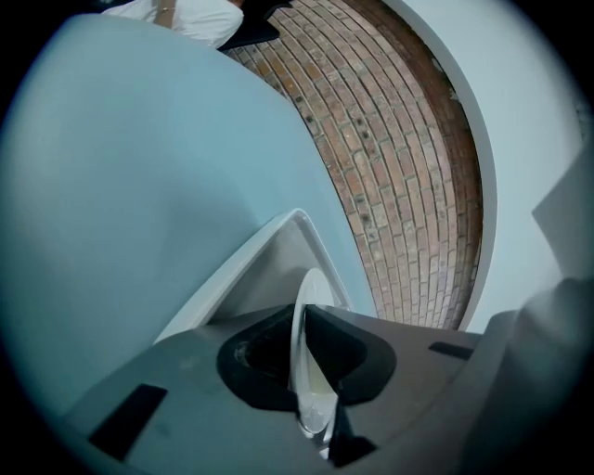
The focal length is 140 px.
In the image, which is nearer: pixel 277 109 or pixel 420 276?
pixel 277 109

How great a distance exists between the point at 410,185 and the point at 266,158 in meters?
0.613

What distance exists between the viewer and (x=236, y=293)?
0.083 m

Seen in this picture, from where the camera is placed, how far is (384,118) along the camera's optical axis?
16.05 inches

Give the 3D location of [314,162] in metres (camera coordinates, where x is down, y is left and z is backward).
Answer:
(-0.236, -0.047, -0.416)

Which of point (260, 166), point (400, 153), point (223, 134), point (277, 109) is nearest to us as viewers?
point (223, 134)

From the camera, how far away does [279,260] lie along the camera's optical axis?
0.416ft

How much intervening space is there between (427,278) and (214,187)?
1.006 m

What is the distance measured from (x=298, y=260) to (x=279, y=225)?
0.160ft

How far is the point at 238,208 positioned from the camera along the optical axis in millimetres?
119

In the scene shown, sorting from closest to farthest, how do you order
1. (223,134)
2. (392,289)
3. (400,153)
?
1. (223,134)
2. (400,153)
3. (392,289)

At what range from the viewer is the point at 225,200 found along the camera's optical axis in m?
0.109

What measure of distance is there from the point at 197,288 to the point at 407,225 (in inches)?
29.79

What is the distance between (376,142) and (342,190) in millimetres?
250

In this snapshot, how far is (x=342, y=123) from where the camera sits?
0.472 m

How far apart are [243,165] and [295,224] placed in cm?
9.1

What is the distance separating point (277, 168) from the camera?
0.201 meters

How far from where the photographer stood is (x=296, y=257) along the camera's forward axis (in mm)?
153

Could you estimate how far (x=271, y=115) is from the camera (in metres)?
0.246

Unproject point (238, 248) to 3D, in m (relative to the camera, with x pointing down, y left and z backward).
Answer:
(0.009, 0.049, -0.107)

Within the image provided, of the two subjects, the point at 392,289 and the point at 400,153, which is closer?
the point at 400,153

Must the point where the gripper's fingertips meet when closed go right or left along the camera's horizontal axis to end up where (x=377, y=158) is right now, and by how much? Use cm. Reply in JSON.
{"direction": "right", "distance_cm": 31.3}

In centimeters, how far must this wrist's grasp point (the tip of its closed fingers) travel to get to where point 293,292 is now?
3.4

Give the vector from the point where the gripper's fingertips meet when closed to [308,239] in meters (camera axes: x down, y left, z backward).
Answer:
(-0.049, -0.004, -0.073)

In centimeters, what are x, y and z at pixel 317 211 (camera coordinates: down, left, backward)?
(-5.3, -4.0, -29.9)

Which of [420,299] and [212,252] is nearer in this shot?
[212,252]

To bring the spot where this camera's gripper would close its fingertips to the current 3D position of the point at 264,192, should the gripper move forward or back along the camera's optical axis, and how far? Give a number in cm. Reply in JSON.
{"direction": "forward", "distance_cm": 4.9}
